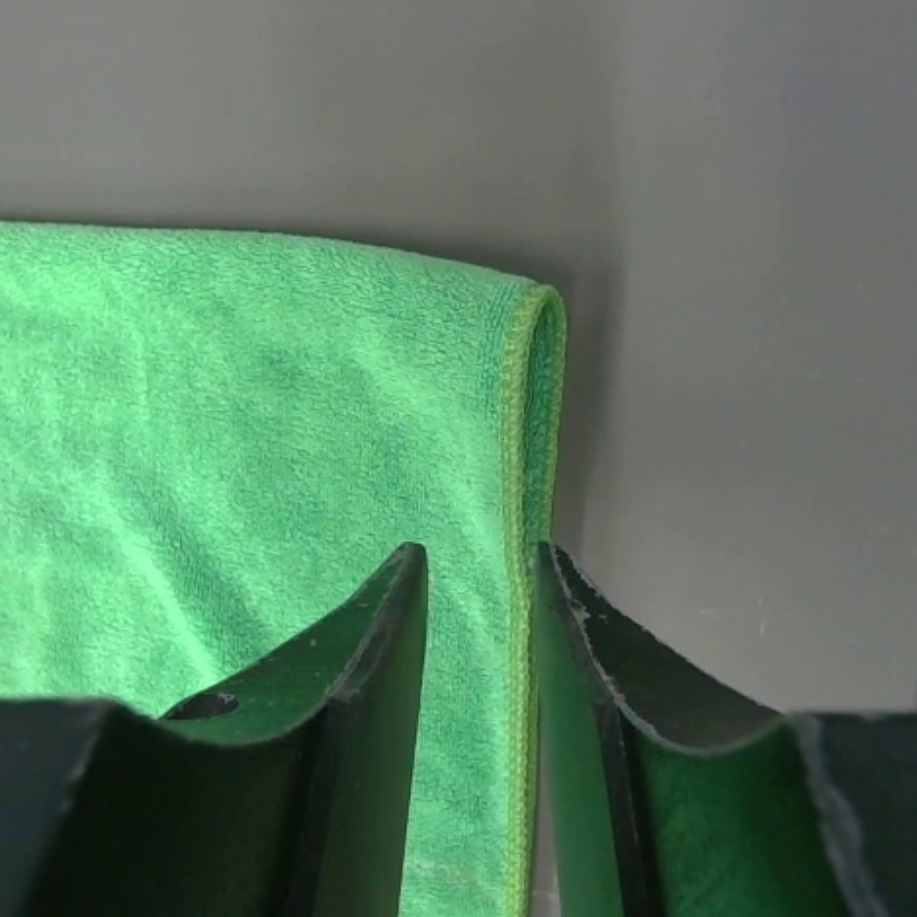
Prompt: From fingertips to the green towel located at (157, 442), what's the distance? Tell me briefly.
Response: Looks like 11.3cm.

